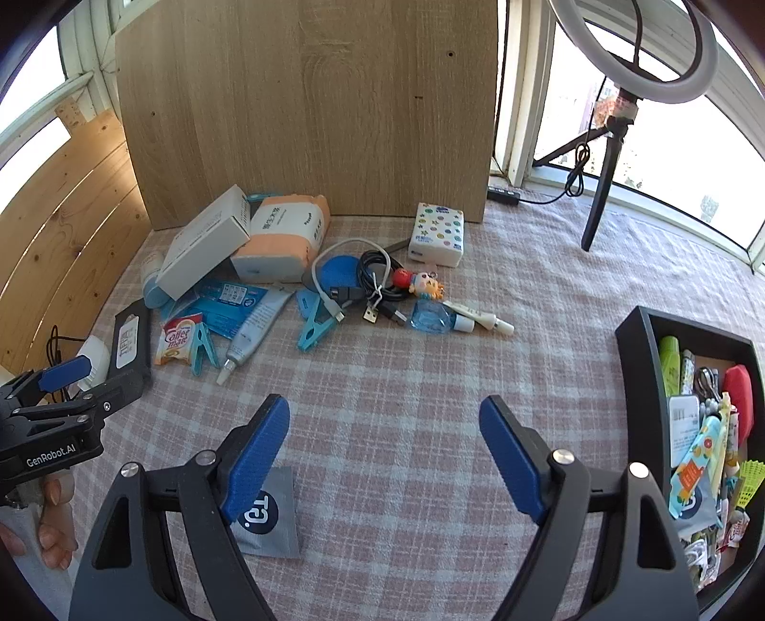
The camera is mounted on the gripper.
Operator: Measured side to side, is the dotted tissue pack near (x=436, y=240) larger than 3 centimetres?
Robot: Yes
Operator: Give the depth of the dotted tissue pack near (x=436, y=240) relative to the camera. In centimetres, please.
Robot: 26.3
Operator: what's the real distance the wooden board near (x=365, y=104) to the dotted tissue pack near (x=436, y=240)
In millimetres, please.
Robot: 158
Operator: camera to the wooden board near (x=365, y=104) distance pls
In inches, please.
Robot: 9.2
